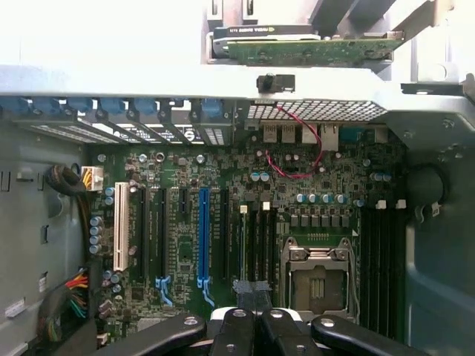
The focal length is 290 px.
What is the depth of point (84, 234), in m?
0.294
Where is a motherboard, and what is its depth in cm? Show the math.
Position in the image: (198, 219)
Edge pixels: (91, 244), (360, 221)
Apparent size = sqrt((360 - 91)**2 + (244 - 221)**2) = 270 px
True size ~ 27.3 cm
Distance = focal length * true size / apparent size = 290 * 27.3 / 270 = 29.3 cm
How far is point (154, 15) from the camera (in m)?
0.313
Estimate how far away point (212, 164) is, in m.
0.301
